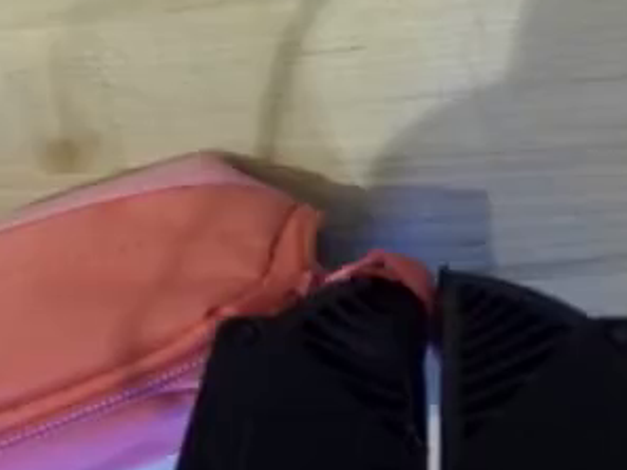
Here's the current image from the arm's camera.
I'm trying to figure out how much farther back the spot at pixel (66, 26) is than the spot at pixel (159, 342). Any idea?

38 millimetres

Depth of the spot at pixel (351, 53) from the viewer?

227 millimetres

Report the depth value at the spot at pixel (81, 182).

259 millimetres

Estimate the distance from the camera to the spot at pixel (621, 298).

229 millimetres

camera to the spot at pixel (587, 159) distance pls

220 millimetres

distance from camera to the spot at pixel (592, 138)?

218 millimetres

